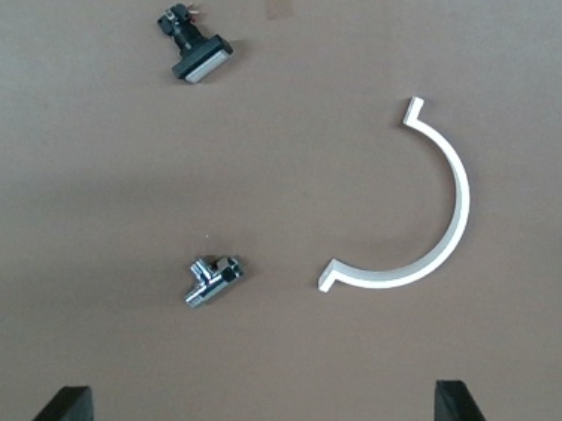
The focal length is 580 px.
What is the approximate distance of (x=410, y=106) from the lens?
0.505 m

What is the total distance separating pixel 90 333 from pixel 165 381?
8.7 cm

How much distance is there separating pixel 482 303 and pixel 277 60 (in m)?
0.296

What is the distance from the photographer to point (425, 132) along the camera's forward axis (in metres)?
0.505

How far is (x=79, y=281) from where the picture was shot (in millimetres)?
573

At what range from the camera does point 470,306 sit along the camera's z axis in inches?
21.45

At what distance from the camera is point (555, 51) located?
49.1 centimetres

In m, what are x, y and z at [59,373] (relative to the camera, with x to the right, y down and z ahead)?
(-0.221, 0.163, 0.595)

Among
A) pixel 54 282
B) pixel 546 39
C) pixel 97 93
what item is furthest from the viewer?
pixel 54 282

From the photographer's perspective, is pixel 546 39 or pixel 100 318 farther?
pixel 100 318

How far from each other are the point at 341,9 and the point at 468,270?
26.6cm

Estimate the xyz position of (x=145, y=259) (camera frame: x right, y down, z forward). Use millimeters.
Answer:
(-129, 46, 563)

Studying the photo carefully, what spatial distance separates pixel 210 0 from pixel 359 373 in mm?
377

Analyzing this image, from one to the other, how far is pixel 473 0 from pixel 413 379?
1.173 feet

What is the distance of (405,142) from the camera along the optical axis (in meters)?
0.518

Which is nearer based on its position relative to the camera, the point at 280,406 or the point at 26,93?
the point at 26,93

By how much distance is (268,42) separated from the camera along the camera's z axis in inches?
20.12

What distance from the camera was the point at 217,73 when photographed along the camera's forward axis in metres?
0.521

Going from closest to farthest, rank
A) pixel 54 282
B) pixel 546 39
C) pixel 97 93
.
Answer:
1. pixel 546 39
2. pixel 97 93
3. pixel 54 282

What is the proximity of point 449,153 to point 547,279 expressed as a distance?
0.154 meters

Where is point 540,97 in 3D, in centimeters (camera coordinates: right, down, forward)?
(23.0, -10.0, 50.0)

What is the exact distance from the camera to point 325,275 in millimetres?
537
